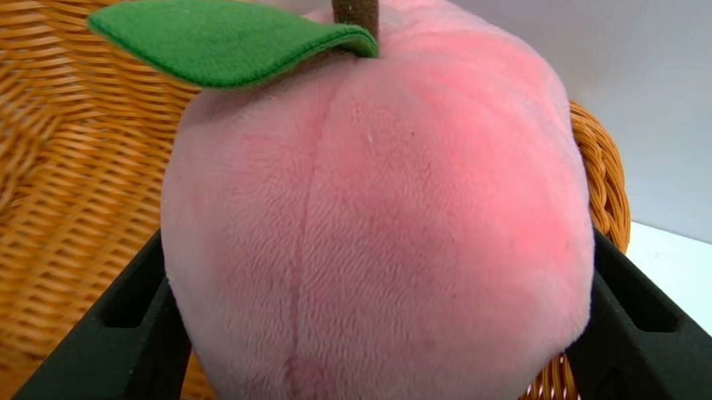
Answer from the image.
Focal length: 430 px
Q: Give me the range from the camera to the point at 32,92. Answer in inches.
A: The point at 32,92 sits about 8.0 inches away.
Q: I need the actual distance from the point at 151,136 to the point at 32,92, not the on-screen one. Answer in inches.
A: About 2.2 inches apart.
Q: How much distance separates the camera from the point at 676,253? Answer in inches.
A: Maybe 10.4 inches.
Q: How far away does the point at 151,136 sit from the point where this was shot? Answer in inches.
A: The depth is 8.9 inches.
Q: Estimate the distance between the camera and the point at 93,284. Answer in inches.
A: It's roughly 7.7 inches from the lens.
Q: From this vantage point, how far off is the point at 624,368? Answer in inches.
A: 2.8 inches from the camera.
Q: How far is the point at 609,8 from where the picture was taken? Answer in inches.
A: Depth: 5.5 inches.
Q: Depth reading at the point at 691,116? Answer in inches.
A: The point at 691,116 sits about 6.9 inches away.
